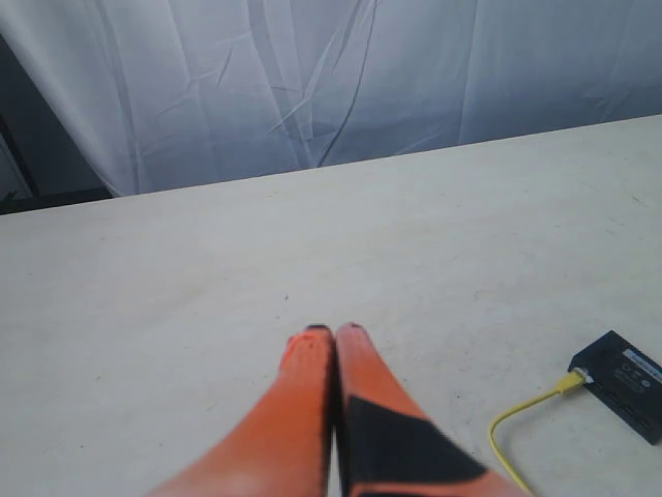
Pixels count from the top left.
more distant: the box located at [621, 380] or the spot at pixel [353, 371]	The box located at [621, 380]
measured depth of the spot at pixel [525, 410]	43cm
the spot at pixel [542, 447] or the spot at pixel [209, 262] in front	The spot at pixel [542, 447]
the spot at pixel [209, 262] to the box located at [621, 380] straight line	42cm
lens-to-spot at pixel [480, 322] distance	50cm
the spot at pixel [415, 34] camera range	71cm
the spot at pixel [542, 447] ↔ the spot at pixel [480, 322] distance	13cm
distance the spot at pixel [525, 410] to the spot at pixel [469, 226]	24cm
